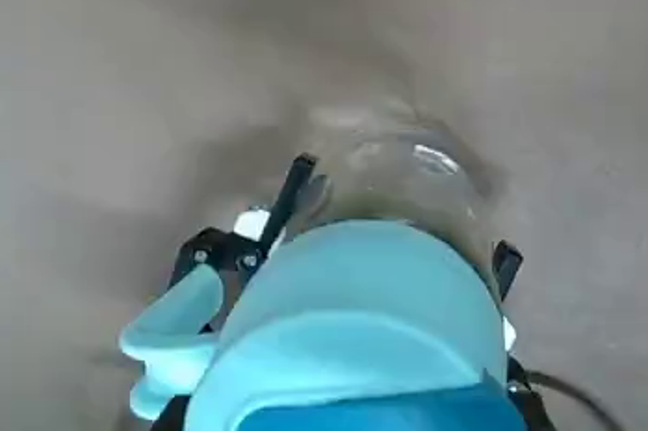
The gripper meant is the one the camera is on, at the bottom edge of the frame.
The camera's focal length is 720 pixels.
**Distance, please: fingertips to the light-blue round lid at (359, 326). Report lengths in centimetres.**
About 4.3 cm.

